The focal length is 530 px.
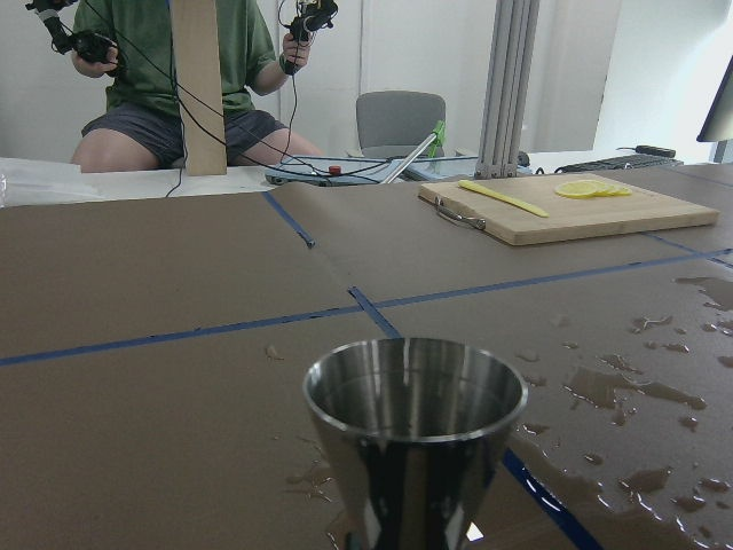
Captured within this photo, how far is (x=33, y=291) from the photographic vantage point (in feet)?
1.48

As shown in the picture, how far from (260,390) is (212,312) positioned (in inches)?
4.63

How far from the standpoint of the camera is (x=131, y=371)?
0.35m

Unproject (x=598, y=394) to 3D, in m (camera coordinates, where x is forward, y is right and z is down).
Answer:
(0.341, 0.148, 0.075)

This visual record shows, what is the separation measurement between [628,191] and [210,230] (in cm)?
58.3

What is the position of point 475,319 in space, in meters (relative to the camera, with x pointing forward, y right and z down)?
(0.431, 0.088, 0.033)

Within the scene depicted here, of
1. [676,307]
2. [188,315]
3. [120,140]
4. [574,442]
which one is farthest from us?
[120,140]

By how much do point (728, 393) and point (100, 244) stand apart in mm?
570

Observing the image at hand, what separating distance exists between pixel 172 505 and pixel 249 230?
15.82 inches

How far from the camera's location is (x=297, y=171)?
4.097 ft

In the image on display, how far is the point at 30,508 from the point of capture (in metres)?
0.24

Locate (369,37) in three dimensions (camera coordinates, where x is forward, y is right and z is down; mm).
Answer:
(2671, 12, -1208)

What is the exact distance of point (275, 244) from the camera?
578 mm

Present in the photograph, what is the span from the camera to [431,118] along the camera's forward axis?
8.289 ft

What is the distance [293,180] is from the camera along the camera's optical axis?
122.6 centimetres

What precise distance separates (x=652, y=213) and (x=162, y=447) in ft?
2.11

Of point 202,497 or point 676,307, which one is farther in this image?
point 676,307

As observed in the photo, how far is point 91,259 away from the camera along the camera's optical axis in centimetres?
52.3

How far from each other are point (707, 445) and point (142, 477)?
1.004 feet

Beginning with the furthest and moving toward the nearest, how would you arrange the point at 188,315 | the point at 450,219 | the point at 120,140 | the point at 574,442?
the point at 120,140, the point at 450,219, the point at 188,315, the point at 574,442

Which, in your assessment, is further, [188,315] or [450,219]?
[450,219]

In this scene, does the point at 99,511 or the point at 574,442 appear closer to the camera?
the point at 99,511

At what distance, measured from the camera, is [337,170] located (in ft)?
3.98
